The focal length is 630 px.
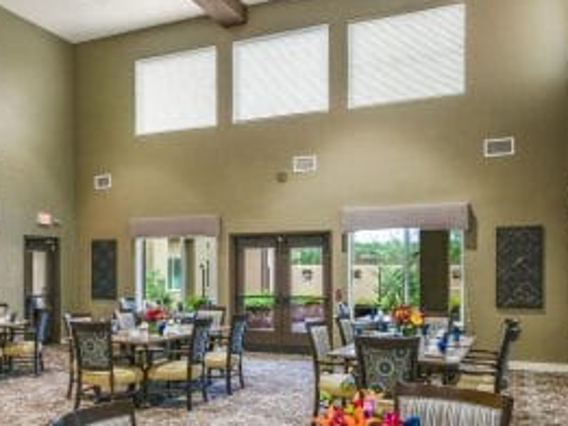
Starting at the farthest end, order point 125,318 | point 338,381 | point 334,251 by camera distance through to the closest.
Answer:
point 334,251 → point 125,318 → point 338,381

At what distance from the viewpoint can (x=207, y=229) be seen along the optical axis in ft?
36.8

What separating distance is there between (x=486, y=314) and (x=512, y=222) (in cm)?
140

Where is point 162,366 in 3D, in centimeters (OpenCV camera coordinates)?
(-134, 168, 656)

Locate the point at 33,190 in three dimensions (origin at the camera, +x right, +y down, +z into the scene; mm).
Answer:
(-4677, -393, 11251)

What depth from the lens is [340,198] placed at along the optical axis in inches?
418

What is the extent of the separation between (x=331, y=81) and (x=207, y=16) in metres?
2.71

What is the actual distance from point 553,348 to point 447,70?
4.46 meters

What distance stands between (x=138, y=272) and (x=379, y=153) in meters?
4.97

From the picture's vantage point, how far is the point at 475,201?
9878mm

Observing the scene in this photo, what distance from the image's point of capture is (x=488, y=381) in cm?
628

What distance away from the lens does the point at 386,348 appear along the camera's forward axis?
4902mm

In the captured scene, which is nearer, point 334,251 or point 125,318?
point 125,318

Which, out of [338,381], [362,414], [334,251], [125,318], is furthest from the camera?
[334,251]

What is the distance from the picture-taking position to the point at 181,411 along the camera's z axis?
6.36 metres

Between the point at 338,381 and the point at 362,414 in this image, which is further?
the point at 338,381

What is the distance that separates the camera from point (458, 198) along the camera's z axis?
9.94 metres

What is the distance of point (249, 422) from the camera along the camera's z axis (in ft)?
19.5

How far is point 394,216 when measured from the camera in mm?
10101

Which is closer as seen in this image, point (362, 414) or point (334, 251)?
point (362, 414)

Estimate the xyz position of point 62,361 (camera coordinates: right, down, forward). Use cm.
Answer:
(-355, 238, 942)

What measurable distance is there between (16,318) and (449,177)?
24.4ft

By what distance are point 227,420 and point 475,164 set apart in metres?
5.87
